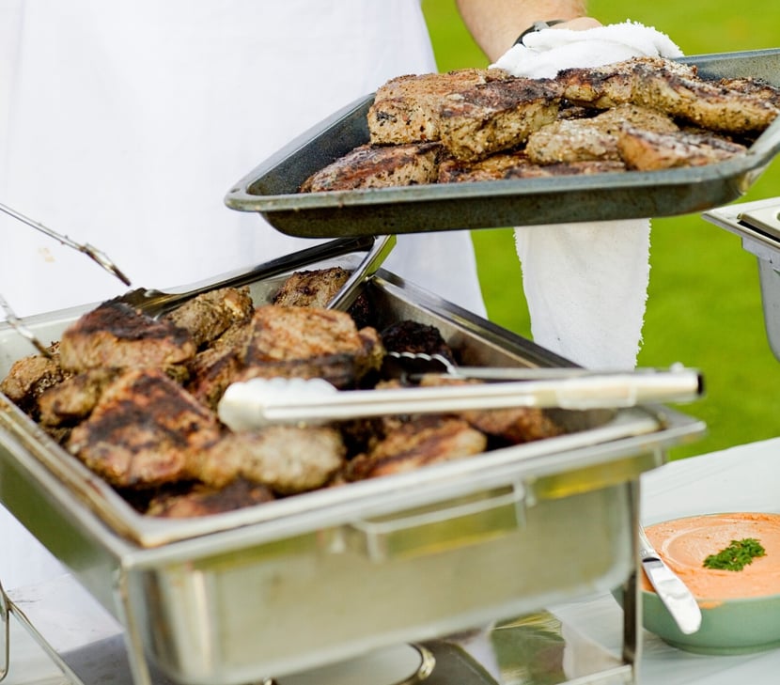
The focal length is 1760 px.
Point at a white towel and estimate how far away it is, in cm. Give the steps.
Location: (587, 253)
Endpoints: (585, 30), (587, 365)
Size in pixels = √((587 - 585)² + (365 - 30)²) = 335 px
True size ≈ 26.8 cm
Depth = focal length · true size / size in pixels = 1760 · 26.8 / 335 = 140.8 cm
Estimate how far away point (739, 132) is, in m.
1.289
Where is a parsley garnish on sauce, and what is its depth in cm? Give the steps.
Location: (736, 554)
Endpoints: (705, 566), (762, 546)
Size in pixels = √((762 - 705)² + (566 - 546)²) = 60 px
True size ≈ 4.5 cm
Depth = focal length · true size / size in pixels = 1760 · 4.5 / 60 = 132.0 cm
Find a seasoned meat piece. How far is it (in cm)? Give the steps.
Location: (144, 430)
Endpoints: (67, 445), (217, 419)
Size in pixels = √((217 - 67)² + (445 - 419)²) = 152 px
True size ≈ 9.5 cm
Depth = focal length · true size / size in pixels = 1760 · 9.5 / 152 = 110.0 cm
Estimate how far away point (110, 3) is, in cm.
164.6
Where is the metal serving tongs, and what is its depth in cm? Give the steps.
Location: (451, 396)
Endpoints: (218, 408), (699, 385)
Size in pixels = √((699 - 218)² + (408 - 385)²) = 482 px
True size ≈ 28.8 cm
Depth = focal length · true size / size in pixels = 1760 · 28.8 / 482 = 105.2 cm
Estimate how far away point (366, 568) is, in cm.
102.7
